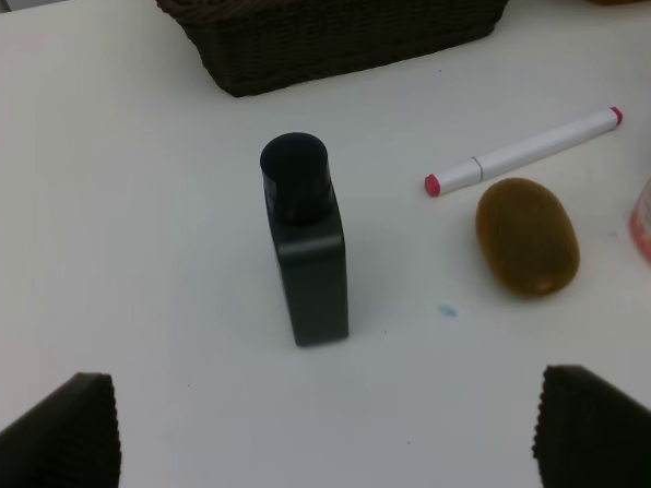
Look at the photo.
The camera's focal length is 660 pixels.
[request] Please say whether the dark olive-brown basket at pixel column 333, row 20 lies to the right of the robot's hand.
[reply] yes
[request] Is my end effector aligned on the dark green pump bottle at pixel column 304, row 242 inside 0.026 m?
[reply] no
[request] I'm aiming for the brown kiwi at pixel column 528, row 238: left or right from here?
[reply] right
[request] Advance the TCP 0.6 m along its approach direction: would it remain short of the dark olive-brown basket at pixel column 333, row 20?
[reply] no
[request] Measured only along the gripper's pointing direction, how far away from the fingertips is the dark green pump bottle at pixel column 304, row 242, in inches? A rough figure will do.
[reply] 7 in
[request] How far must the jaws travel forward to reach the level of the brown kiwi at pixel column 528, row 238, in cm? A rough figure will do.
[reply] 26 cm
